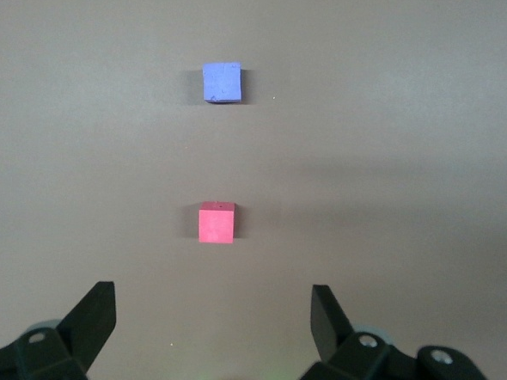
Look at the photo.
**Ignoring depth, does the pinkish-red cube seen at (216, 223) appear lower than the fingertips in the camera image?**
No.

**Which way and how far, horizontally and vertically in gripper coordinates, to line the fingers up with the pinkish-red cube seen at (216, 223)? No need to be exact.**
The gripper should go 2 centimetres left and 5 centimetres down.

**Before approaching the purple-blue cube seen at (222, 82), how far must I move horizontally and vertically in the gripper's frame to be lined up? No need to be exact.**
Left 1 centimetre / up 18 centimetres.

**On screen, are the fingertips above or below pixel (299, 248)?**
The fingertips appear below pixel (299, 248) in the image.

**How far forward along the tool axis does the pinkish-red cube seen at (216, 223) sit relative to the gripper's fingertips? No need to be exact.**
41 centimetres.

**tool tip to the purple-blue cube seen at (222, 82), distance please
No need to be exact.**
43 centimetres.

